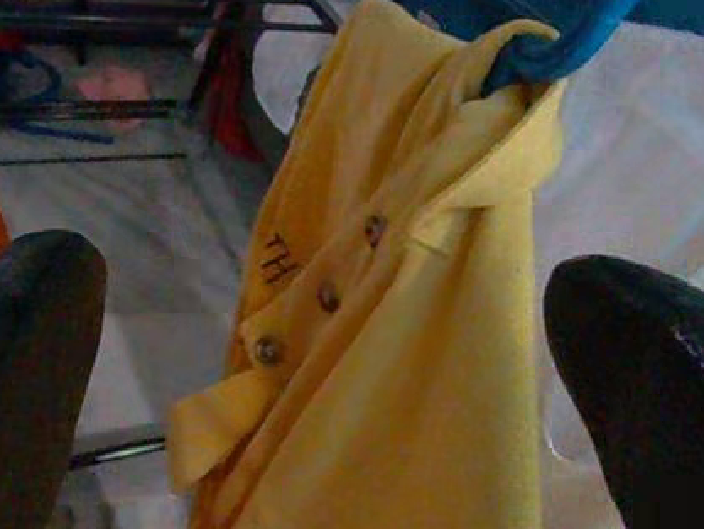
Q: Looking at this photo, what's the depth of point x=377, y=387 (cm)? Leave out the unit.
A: 20.4
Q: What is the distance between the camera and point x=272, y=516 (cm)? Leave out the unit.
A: 23.9
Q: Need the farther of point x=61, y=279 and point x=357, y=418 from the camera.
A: point x=357, y=418
